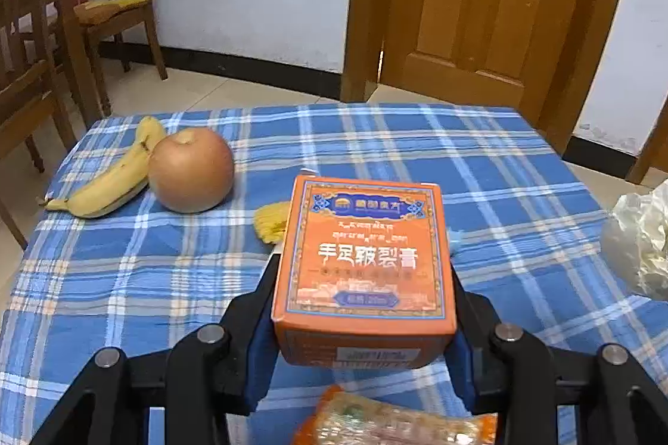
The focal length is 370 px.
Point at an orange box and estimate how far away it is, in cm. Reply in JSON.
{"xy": [363, 295], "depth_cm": 8.1}
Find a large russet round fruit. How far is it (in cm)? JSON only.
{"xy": [191, 164], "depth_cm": 24.5}
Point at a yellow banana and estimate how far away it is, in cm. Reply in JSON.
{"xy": [112, 187], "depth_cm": 24.9}
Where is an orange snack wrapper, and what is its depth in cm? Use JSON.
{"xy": [350, 430], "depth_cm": 14.7}
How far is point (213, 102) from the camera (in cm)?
150.1
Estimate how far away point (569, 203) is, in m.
0.334
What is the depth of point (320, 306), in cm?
8.0
